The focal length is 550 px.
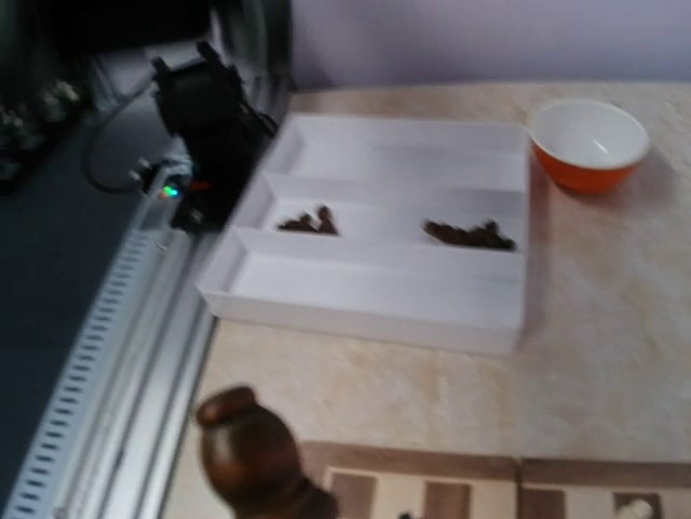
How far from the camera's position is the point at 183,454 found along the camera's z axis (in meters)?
0.39

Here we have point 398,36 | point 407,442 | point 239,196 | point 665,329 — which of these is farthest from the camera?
point 398,36

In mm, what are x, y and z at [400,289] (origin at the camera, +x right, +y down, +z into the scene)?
(51, 25, 469)

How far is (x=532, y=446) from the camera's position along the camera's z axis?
0.36 meters

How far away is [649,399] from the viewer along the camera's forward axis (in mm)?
365

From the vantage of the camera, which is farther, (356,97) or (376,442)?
(356,97)

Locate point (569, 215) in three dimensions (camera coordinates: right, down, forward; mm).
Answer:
(220, -42, 505)

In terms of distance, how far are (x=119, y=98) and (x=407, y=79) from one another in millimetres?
432

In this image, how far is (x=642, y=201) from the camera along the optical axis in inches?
19.84

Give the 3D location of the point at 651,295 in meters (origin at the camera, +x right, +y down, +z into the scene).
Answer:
(0.262, 0.030, 0.427)

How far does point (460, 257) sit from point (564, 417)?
6.06 inches

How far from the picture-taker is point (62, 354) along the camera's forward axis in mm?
471

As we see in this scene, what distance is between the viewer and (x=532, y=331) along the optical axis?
422 millimetres

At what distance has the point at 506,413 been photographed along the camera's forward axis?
1.240 feet

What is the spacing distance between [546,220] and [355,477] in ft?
1.00

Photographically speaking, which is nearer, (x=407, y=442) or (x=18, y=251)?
(x=407, y=442)

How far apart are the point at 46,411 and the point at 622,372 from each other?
0.47m

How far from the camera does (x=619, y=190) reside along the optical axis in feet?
1.70

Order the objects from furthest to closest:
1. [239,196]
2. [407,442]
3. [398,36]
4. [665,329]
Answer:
[398,36] > [239,196] > [665,329] > [407,442]

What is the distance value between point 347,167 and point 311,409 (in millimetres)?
290

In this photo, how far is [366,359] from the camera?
1.404ft

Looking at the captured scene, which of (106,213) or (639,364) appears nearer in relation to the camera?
(639,364)

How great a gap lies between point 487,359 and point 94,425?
1.044ft
